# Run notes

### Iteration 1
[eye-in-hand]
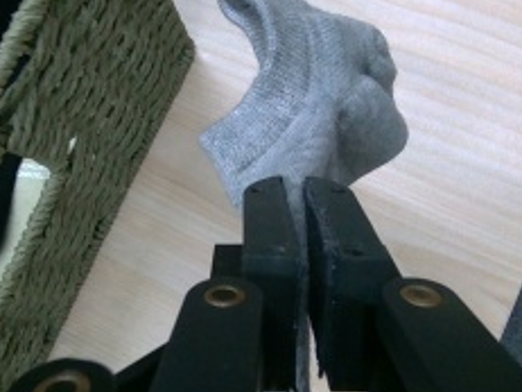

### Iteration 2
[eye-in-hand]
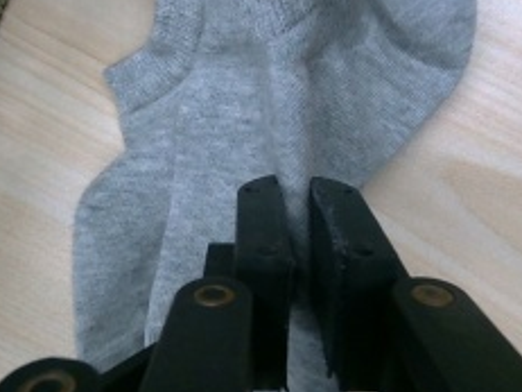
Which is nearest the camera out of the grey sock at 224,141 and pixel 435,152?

the grey sock at 224,141

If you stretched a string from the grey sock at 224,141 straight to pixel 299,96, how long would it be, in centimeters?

2.2cm

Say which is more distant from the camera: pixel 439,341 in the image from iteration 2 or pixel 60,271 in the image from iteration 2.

pixel 60,271 in the image from iteration 2

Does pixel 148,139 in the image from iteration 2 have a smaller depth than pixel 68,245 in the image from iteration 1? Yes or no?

yes

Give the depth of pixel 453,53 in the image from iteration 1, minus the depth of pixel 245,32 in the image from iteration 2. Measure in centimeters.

14.8cm

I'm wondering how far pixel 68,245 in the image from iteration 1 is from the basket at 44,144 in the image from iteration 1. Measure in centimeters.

6.2cm

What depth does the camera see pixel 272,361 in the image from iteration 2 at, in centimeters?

7.8cm

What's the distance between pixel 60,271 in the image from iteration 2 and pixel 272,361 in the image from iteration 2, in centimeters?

9.4cm

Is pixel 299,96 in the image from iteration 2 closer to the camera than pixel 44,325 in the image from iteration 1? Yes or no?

yes

